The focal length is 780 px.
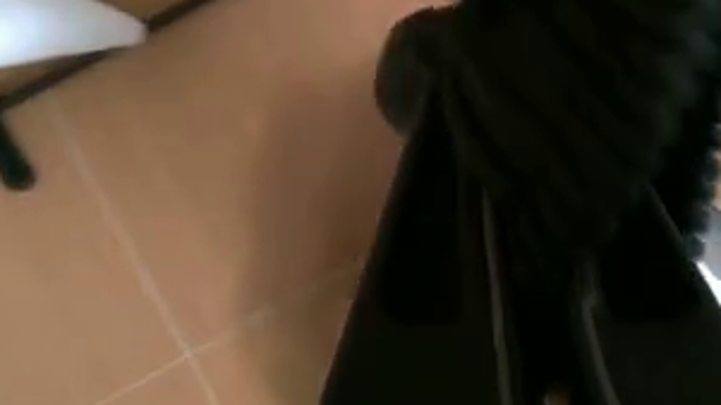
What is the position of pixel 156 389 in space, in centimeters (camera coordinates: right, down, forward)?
(-30.0, 27.6, 125.6)

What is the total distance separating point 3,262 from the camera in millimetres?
1251

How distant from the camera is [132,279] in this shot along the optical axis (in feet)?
4.079

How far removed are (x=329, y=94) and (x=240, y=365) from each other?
0.431 metres

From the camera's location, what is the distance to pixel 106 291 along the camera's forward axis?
1.247m

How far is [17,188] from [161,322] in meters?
0.289

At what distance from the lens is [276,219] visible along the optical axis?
4.017 feet

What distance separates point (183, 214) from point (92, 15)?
476 mm

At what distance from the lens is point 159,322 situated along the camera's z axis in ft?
4.091

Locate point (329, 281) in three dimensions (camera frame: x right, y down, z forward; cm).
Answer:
(-4.3, 11.7, 122.8)

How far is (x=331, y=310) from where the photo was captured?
1.233m

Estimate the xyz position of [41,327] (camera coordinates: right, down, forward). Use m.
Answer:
(-0.470, 0.182, 1.256)

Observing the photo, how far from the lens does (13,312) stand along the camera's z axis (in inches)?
49.48

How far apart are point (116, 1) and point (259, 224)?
39.8 centimetres

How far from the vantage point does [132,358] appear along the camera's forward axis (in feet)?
4.112

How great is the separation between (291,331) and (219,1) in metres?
0.514

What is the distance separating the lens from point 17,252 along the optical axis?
124.8 centimetres
